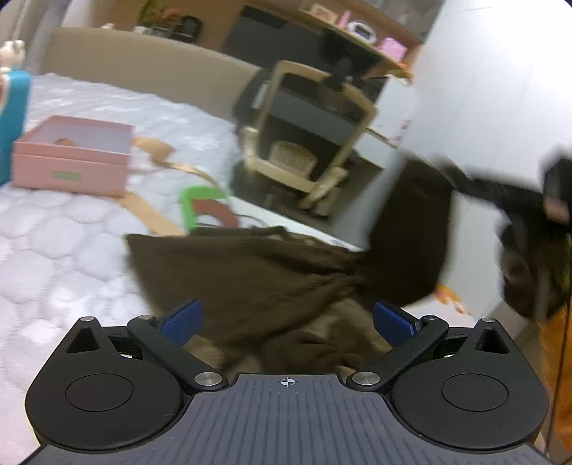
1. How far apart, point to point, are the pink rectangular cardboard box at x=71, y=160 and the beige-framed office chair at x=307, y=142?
0.981 m
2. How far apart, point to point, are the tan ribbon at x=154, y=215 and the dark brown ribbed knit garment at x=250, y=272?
0.162 m
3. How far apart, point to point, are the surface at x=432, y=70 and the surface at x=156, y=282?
1.916 m
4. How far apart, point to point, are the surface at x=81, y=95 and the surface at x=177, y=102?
0.552 m
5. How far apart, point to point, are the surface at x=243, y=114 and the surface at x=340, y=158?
0.467 m
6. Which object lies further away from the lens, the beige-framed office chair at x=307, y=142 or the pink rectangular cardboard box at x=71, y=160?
The beige-framed office chair
